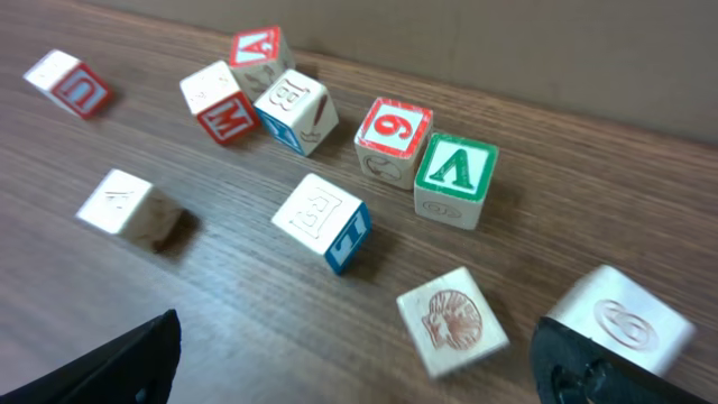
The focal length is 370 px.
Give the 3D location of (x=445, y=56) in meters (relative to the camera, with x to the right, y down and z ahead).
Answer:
(0.052, -0.084, 0.210)

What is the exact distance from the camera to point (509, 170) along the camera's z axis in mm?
189

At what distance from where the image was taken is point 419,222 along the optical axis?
0.185 m

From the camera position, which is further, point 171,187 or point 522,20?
point 171,187

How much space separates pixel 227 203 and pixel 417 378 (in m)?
0.136

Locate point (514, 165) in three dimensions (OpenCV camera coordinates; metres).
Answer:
(0.083, -0.019, 0.190)

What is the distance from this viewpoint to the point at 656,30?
150mm

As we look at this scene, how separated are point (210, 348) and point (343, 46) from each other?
0.195 meters

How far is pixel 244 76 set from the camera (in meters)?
0.217

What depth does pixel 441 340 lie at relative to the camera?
130 millimetres

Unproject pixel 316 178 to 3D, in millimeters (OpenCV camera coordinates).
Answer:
(-18, -10, 170)

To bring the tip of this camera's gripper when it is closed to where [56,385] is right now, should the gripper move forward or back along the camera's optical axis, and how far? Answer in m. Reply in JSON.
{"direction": "back", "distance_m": 0.035}

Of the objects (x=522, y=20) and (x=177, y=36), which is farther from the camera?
(x=177, y=36)

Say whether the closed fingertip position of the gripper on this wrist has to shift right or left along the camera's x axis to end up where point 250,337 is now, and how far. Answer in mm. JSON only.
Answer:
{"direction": "left", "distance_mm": 50}

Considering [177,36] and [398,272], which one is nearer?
[398,272]

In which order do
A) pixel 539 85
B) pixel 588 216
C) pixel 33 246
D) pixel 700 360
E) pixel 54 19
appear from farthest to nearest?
pixel 54 19
pixel 33 246
pixel 539 85
pixel 588 216
pixel 700 360

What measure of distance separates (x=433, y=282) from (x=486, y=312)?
0.070ft

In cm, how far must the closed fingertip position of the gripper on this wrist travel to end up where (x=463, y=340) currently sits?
5.3

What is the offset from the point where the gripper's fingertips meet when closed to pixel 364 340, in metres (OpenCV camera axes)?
(0.004, 0.028, 0.069)

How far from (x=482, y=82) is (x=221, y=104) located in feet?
0.499

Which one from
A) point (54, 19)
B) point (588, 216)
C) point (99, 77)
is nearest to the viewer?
point (588, 216)

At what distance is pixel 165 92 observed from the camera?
0.856ft

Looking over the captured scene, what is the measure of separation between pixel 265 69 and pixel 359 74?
6.0cm

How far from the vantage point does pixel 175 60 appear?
276 millimetres

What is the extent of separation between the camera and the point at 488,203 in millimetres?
183

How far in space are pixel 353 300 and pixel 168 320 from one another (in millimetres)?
96

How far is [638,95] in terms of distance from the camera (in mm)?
177
